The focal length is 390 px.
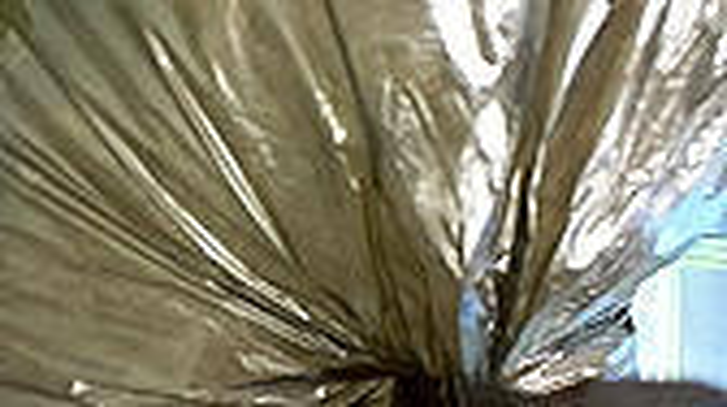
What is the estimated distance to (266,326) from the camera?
14.2 centimetres
